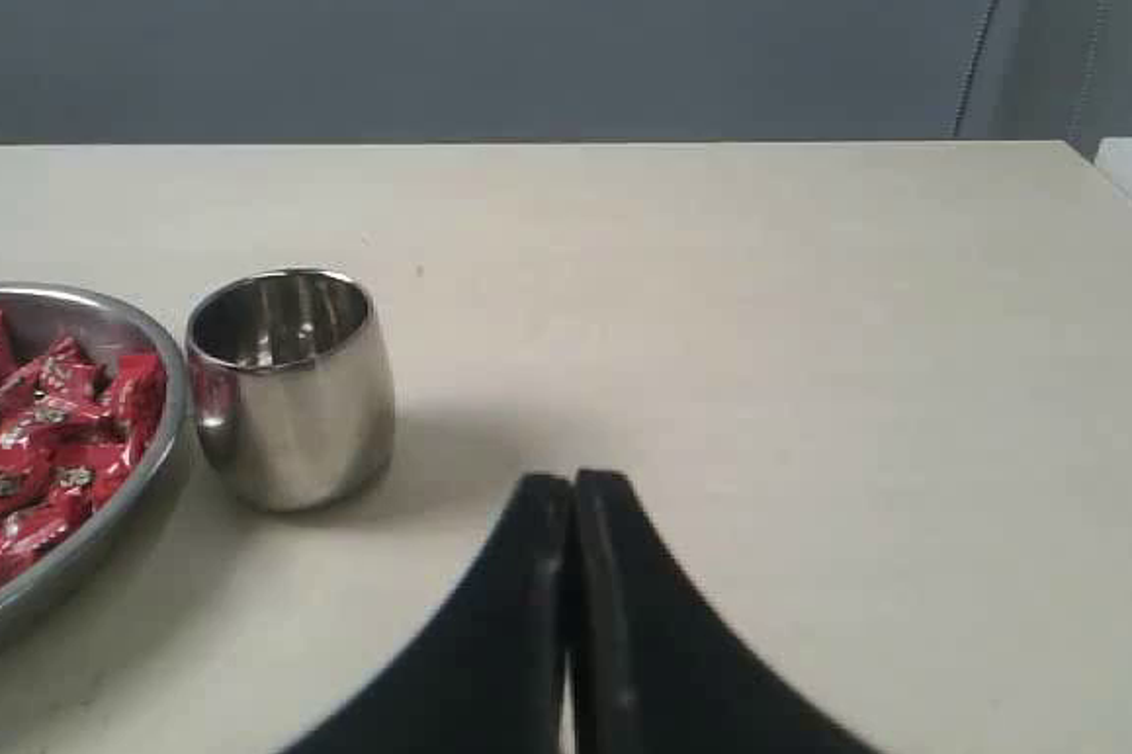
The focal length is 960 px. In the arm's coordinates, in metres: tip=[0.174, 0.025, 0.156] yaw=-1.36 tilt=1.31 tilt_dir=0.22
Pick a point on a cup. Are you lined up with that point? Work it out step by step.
Cup: at (294, 387)
Spot straight below the gripper: below the image
Gap right in the image ≈ -0.098 m
Gap up in the image ≈ 0.173 m
Image right, in the arm's axes = (cos(yaw), sin(yaw)) = (cos(-1.36), sin(-1.36)) = (0.209, -0.978)
Image up, in the arm's axes = (-sin(yaw), cos(yaw)) = (0.978, 0.209)
Move = gap right × image right + gap up × image up = -0.098 × (0.209, -0.978) + 0.173 × (0.978, 0.209) = (0.149, 0.132) m
Goal = tip + move = (0.174, 0.025) + (0.149, 0.132) = (0.323, 0.157) m
Distance to move = √(0.149² + 0.132²) = 0.199 m
Lined up (within 0.02 m)? 0.199 ≥ 0.02, so no
